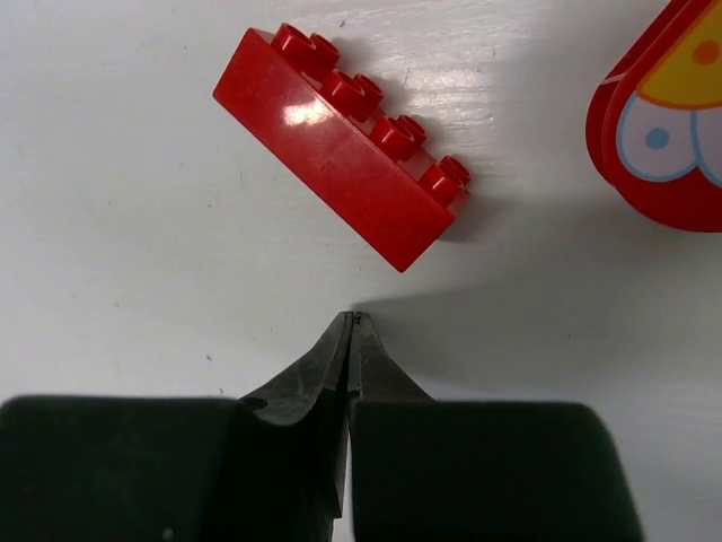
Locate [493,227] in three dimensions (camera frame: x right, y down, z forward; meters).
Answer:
(0.035, -0.011, 0.126)

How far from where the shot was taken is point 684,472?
131 mm

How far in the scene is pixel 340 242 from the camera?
14.3 cm

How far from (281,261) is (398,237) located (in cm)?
6.0

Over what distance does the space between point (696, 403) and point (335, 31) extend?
0.477ft

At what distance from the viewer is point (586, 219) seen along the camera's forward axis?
0.12 meters

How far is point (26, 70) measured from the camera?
16.2cm

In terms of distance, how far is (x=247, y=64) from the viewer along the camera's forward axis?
4.06 inches

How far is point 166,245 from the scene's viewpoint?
16.7 cm

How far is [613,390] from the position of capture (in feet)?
0.43

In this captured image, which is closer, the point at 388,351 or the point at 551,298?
the point at 551,298

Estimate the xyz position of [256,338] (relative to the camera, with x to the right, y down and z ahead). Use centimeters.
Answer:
(-4.3, 2.7, 16.8)

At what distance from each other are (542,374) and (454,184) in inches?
2.79

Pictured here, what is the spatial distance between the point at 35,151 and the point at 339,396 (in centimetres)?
17.2

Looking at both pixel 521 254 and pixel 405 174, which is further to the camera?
pixel 521 254

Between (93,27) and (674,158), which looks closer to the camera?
(674,158)

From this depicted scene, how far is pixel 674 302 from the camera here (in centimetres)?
11.7

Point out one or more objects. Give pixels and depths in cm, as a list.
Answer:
- bench (124, 294): 18.3 cm
- red brick (339, 158): 10.4 cm
